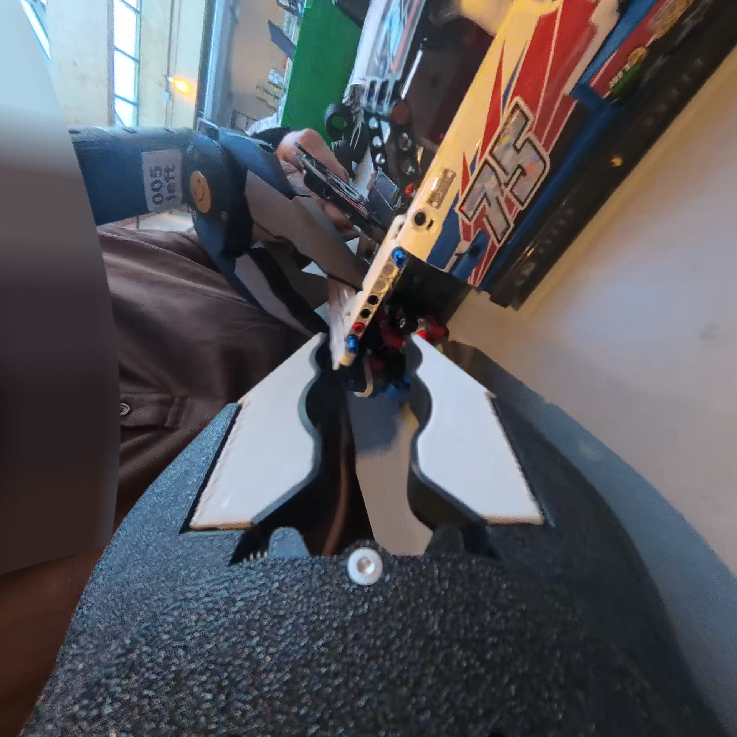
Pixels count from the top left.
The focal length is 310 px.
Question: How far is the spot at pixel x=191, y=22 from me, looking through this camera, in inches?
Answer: 161.8

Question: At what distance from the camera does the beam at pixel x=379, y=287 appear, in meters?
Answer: 0.140

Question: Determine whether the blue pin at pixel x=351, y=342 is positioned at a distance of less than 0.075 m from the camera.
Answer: nope

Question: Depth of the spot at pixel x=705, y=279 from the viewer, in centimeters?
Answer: 7.8

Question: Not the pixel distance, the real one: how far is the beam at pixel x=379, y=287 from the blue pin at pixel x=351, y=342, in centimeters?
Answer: 3.1

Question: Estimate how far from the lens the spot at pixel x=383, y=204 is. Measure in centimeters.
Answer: 14.9

